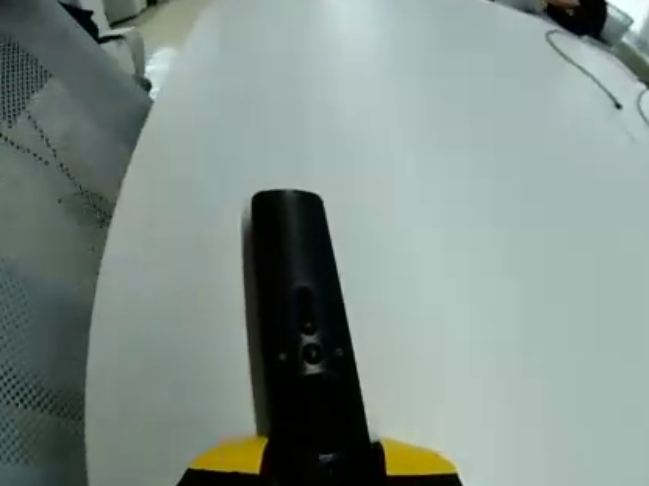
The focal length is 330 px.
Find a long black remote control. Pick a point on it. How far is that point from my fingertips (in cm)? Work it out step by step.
Where the fingertips would meet: pixel (347, 418), depth ≈ 12.8 cm
Long black remote control: pixel (321, 441), depth ≈ 10.6 cm
Forward = object depth − fingertip depth = 10.6 − 12.8 = -2.2 cm
Right of the fingertips ≈ -1.1 cm
Down from the fingertips ≈ -0.1 cm
Total distance = √(forward² + right² + down²) = √((-2.2)² + (-1.1)² + (-0.1)²) = 2.5 cm
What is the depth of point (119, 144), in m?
0.205
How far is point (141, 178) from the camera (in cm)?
18.3
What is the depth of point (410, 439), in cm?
12.2
